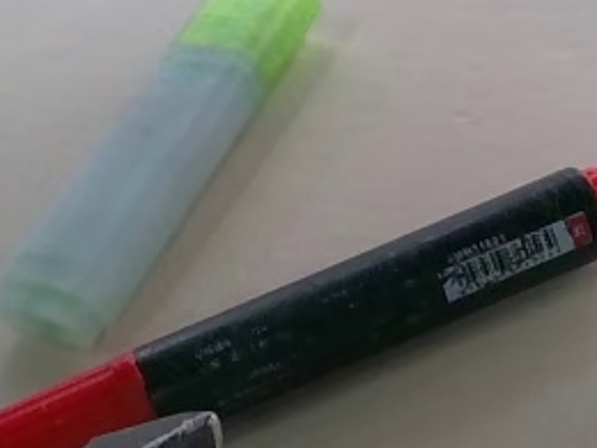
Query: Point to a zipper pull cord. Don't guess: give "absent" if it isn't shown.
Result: absent
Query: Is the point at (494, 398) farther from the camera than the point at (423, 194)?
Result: No
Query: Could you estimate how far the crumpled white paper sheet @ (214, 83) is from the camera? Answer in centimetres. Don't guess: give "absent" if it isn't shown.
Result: absent
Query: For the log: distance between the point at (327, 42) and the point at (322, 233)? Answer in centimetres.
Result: 5.8
